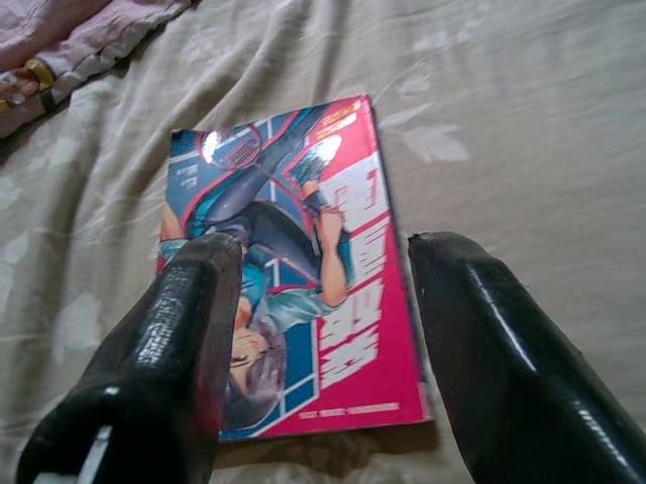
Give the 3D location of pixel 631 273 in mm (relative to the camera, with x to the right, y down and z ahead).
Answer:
(146, 17, 187)

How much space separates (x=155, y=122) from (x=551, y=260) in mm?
300

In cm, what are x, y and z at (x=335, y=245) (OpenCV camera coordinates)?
(0.8, 0.4, 23.3)

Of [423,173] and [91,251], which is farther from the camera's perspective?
[91,251]

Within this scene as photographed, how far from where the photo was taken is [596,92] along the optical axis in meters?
0.236

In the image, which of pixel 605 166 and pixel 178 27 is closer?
pixel 605 166

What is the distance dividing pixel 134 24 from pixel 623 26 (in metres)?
0.393

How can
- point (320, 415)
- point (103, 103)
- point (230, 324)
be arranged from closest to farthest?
point (230, 324) → point (320, 415) → point (103, 103)

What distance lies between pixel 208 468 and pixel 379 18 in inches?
13.05

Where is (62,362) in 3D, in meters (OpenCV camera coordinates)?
(-0.161, 0.077, 0.249)

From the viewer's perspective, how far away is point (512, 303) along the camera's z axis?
0.065 meters

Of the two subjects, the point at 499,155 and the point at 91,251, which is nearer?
the point at 499,155

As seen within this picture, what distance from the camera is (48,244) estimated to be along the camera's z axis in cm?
29.5

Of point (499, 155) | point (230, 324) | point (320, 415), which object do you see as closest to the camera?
point (230, 324)

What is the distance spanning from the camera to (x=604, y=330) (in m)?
0.180

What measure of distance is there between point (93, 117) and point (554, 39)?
36.3 cm

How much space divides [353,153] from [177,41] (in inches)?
9.03

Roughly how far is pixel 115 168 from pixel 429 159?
23.8 cm

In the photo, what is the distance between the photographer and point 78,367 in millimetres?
246

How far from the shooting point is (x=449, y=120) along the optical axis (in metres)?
0.255

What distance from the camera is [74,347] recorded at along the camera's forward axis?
253 millimetres

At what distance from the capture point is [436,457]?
0.580 feet

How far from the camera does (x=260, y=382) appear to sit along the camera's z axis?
0.682 feet
